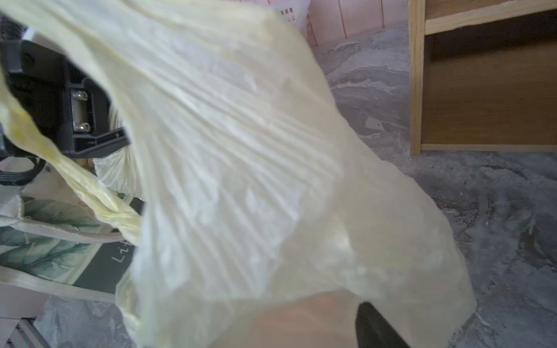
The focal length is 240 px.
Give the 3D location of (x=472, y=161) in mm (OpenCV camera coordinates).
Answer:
(230, -13, 287)

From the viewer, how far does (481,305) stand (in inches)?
8.78

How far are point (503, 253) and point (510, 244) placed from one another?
0.011 m

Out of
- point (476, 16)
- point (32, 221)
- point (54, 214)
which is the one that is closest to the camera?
point (476, 16)

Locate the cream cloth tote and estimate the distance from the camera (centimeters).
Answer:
(43, 253), 26.7 centimeters

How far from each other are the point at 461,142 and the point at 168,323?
1.102ft

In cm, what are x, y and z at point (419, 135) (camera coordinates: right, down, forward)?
(16.8, -4.3, 28.8)

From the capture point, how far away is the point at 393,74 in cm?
40.6

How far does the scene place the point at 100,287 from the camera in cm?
31.1

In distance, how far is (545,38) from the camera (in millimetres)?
300

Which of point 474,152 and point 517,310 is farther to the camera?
point 474,152

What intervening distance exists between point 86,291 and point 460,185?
0.483m

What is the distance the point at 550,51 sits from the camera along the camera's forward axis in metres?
0.290

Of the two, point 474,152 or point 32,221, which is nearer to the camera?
point 32,221

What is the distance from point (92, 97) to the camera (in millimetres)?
173

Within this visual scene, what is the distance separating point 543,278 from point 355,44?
43.8cm

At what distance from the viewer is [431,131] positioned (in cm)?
30.6

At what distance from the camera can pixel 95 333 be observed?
421 mm
